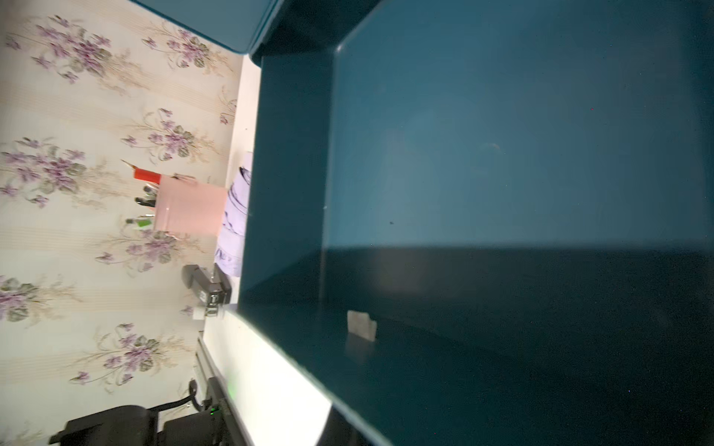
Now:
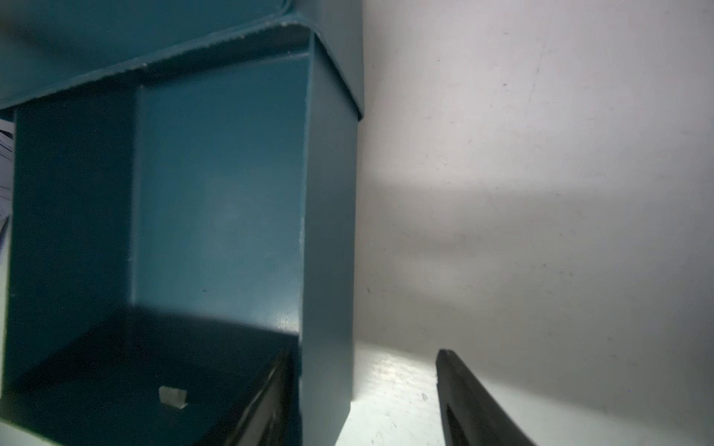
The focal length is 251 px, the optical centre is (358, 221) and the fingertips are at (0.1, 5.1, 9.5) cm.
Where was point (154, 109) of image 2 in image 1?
[345, 67]
